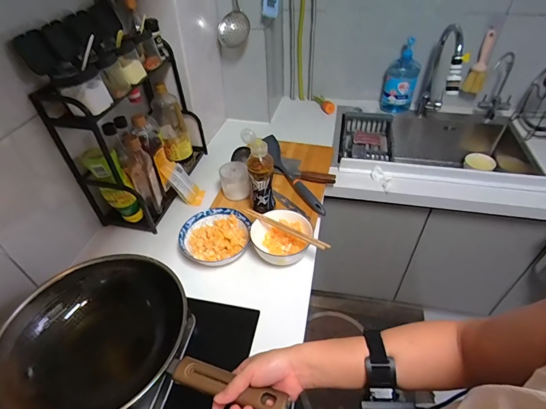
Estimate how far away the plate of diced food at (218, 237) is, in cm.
83.2
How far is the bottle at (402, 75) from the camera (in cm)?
126.6
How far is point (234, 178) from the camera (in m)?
0.913
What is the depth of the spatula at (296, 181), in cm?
99.6
